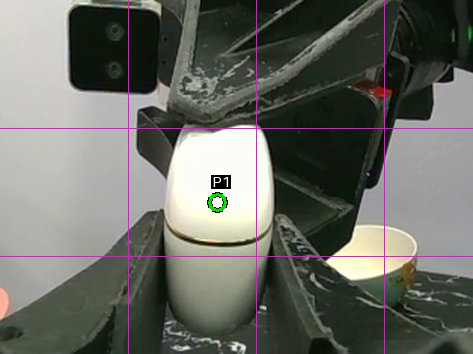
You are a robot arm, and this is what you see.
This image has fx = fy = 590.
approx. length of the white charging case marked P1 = 4.2 centimetres
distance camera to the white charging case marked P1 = 11.1 centimetres
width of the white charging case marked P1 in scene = 2.1 centimetres
